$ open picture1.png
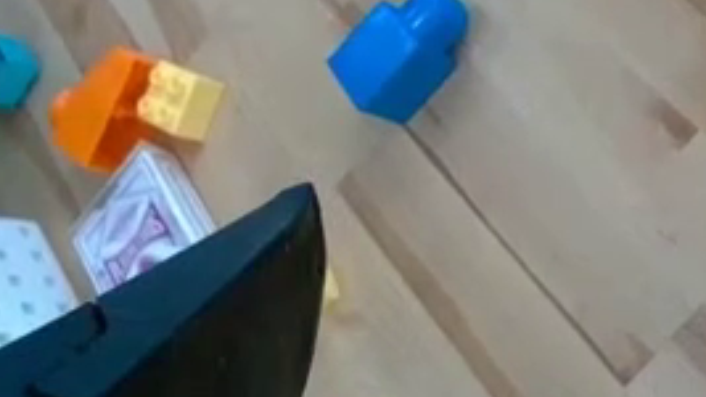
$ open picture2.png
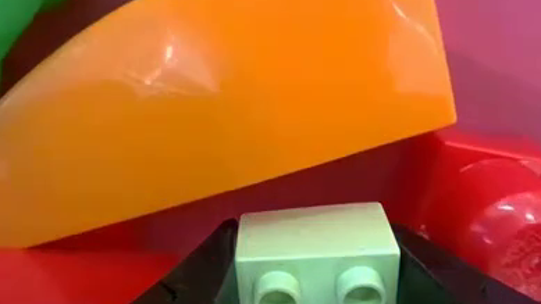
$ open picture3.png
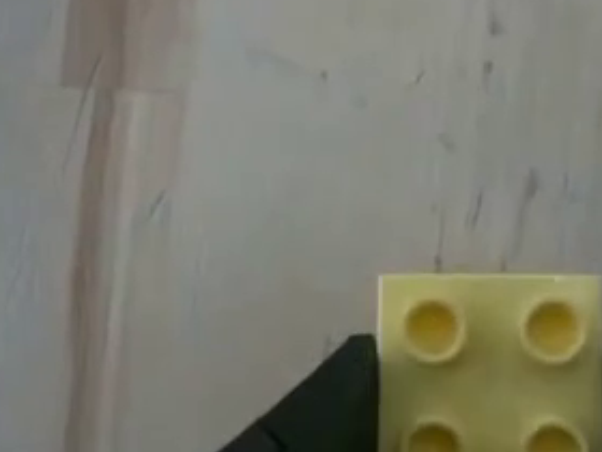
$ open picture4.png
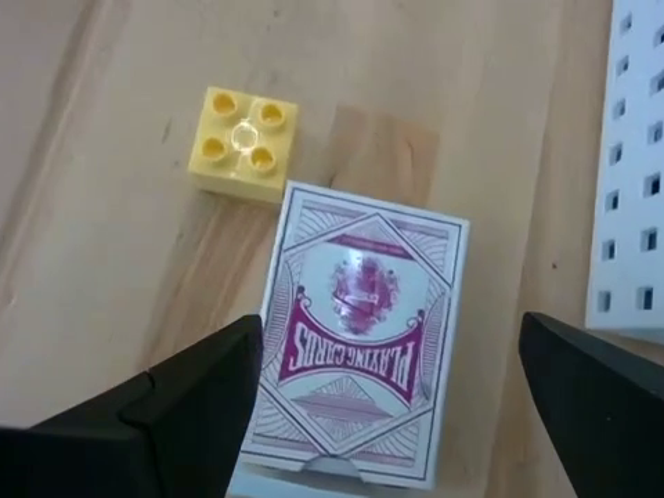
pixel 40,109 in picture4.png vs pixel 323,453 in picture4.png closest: Pixel 323,453 in picture4.png.
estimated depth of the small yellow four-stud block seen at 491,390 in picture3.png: 9.3 cm.
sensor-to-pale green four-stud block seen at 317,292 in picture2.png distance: 8.7 cm.
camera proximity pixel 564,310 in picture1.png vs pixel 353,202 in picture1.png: Pixel 564,310 in picture1.png.
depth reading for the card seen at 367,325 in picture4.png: 14.4 cm.
